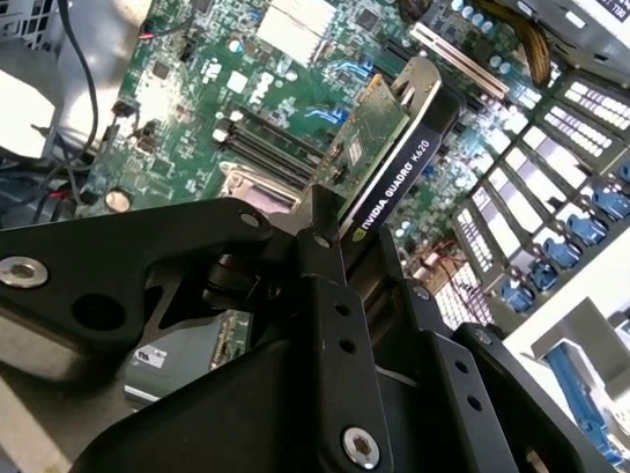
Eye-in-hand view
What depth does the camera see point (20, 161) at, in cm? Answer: 38.4 centimetres
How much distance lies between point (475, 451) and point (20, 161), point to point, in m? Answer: 0.425 metres
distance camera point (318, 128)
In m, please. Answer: 0.365 metres
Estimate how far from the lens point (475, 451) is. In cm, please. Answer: 6.9 centimetres
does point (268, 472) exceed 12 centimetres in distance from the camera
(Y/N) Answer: N
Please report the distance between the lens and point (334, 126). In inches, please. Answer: 14.3 inches
